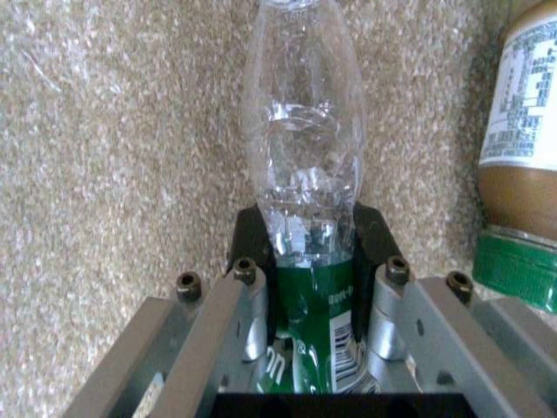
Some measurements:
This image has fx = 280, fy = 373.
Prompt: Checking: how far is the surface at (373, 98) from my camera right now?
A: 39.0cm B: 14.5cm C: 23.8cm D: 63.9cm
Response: B

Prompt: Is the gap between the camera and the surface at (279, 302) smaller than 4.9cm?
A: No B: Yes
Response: A

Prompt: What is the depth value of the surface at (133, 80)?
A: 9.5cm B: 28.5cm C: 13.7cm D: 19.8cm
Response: C

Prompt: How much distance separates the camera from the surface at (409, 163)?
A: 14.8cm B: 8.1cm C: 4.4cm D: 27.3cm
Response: A

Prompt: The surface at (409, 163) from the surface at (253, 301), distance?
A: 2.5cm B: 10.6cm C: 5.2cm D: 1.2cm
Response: B

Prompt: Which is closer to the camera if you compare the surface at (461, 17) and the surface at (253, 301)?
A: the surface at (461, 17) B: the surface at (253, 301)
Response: B

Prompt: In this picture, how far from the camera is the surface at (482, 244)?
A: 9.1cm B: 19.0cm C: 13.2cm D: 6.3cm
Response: C

